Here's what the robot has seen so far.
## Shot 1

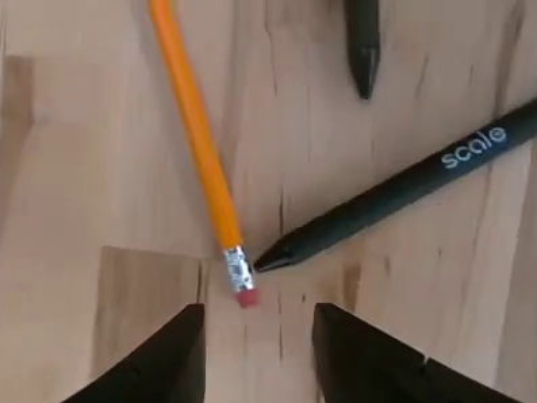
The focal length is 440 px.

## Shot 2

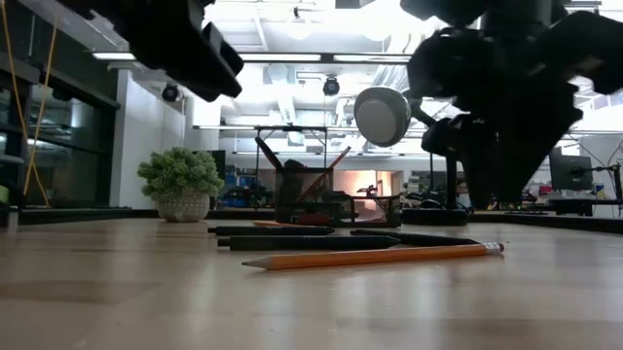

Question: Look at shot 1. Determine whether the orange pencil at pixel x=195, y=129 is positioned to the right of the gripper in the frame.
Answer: no

